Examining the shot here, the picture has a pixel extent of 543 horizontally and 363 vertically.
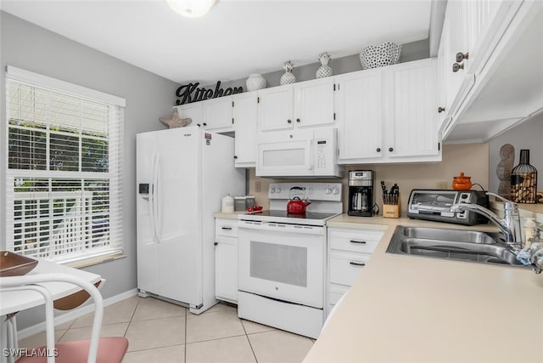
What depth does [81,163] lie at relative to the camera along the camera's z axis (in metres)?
2.61

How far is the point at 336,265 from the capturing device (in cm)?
216

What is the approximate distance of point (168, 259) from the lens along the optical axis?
2.74m

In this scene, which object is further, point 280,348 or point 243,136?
point 243,136

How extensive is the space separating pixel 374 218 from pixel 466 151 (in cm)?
93

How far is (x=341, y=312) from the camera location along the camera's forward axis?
66cm

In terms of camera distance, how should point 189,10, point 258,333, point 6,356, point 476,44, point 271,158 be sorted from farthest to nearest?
point 271,158 > point 258,333 > point 189,10 > point 6,356 > point 476,44

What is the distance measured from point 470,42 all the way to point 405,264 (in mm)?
824

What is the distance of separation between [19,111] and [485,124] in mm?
3300

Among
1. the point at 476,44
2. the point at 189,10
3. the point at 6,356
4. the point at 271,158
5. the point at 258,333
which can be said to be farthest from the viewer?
the point at 271,158

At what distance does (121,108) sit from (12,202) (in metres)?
1.26

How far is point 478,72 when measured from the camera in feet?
3.21

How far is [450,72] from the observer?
1.49 meters

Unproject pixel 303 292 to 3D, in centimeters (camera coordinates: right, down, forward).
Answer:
(25, 88, 223)

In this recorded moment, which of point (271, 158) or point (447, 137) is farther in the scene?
point (271, 158)

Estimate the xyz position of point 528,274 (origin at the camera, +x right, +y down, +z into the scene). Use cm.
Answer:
(84, 30, 92)

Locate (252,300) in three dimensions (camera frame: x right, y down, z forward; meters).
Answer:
(-0.17, 1.03, 2.44)

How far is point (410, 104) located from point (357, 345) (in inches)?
86.3

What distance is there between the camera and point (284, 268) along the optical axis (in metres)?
2.32

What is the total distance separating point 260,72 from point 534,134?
246cm

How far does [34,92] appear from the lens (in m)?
2.28

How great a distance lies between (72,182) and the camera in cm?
254

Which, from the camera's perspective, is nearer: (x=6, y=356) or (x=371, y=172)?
(x=6, y=356)
